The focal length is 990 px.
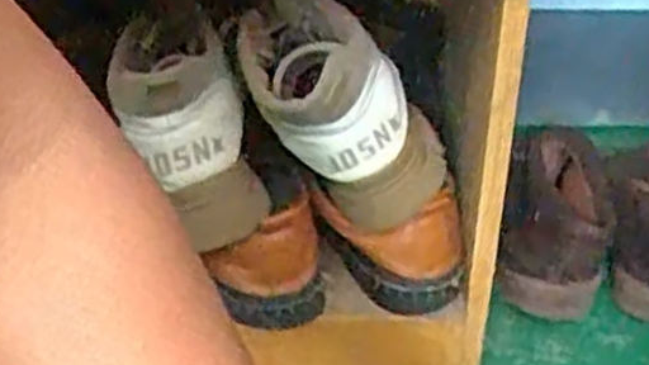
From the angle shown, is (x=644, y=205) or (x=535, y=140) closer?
(x=644, y=205)

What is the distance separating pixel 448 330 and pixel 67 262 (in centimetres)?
45.0

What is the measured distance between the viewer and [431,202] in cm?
66.7

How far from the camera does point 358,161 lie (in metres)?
0.651

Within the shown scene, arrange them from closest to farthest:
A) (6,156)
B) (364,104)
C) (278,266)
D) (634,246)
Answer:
1. (6,156)
2. (364,104)
3. (278,266)
4. (634,246)

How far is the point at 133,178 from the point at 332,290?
42.1 centimetres

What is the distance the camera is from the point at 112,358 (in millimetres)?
294

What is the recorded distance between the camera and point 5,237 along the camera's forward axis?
0.285 metres

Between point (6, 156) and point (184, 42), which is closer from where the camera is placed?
point (6, 156)

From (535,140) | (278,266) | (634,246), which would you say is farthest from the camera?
(535,140)

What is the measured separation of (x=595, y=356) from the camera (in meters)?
0.802

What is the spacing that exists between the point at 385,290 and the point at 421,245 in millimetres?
46

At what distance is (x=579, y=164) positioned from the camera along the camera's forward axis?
2.946ft

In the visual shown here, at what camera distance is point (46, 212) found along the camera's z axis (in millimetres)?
290

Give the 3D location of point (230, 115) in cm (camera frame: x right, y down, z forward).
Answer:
(-6.2, -4.4, 65.2)

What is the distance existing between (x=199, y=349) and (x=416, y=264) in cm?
39.5

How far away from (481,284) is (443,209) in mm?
66

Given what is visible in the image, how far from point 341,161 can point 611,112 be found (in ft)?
1.974

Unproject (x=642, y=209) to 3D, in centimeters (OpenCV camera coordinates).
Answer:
(28.6, 2.5, 89.5)

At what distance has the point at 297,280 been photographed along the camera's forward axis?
67.4cm

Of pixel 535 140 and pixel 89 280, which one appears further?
pixel 535 140

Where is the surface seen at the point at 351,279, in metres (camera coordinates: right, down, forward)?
(0.020, 0.070, 0.711)

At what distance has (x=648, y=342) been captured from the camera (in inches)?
32.13
